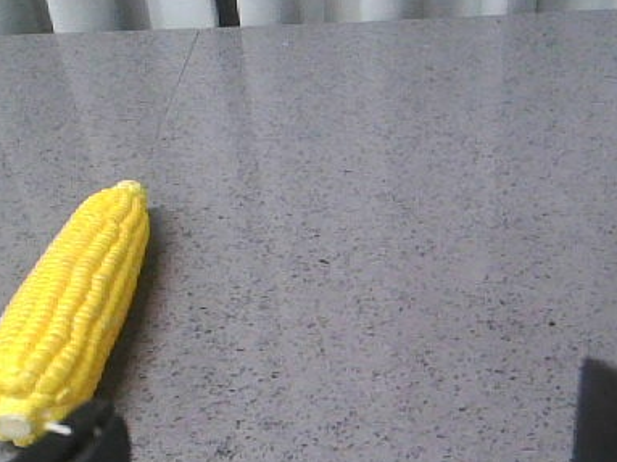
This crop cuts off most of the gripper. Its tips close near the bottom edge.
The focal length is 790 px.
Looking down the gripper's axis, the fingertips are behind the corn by 177 millimetres.
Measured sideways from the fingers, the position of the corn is 125 millimetres to the left.
